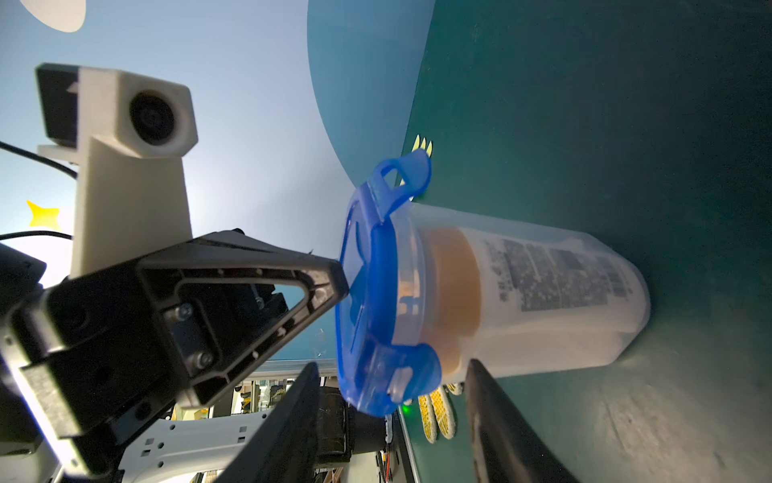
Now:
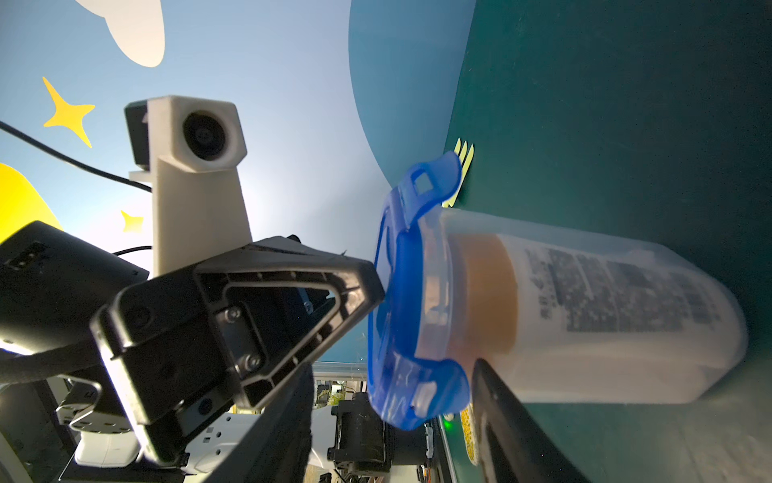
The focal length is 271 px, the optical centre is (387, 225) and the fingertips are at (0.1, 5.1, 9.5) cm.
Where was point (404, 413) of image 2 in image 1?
[379, 400]
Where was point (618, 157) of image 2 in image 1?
[557, 158]
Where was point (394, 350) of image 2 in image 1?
[371, 339]
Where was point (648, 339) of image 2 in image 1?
[583, 313]
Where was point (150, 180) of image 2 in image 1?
[76, 161]
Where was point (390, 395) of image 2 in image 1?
[367, 384]
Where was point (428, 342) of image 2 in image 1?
[403, 329]
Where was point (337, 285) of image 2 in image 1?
[306, 282]
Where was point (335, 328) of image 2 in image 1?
[298, 322]
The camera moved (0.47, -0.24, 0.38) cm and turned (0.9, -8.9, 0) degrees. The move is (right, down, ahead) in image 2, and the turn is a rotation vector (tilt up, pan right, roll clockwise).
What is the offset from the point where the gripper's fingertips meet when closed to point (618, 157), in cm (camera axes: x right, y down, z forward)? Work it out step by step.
Same point in image 1: (557, 158)
Lens distortion: small
With the camera's turn undone = (557, 158) rotated by (-0.9, 8.9, 0) degrees = (622, 155)
Disparity in x = 622 − 618 = 4 px, too small to triangulate
Depth ≈ 17.1 cm
Right of the camera ≈ 14.6 cm
Down from the camera ≈ -4.0 cm
From the fingertips = (right, down, depth) − fingertips = (14.6, -4.0, 17.1) − (0.1, 5.1, 9.5) = (14.5, -9.1, 7.6) cm
If I closed now, would that point be between the fingertips? no
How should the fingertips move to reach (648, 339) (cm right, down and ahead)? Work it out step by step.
Same point in image 1: (583, 313)
Lens distortion: small
With the camera's turn undone = (583, 313) rotated by (-0.9, 8.9, 0) degrees = (657, 331)
Disparity in x = 657 − 648 = 9 px, too small to triangulate
Depth ≈ 10.2 cm
Right of the camera ≈ 9.9 cm
Down from the camera ≈ 4.0 cm
From the fingertips = (right, down, depth) − fingertips = (9.9, 4.0, 10.2) − (0.1, 5.1, 9.5) = (9.8, -1.1, 0.7) cm
If I closed now, would that point be between the fingertips? no
